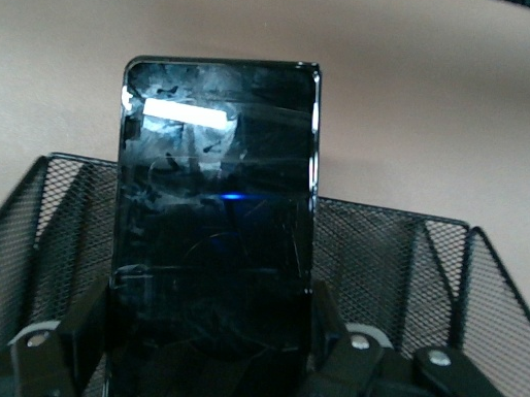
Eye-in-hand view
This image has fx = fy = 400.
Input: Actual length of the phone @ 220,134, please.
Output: 11.0 centimetres
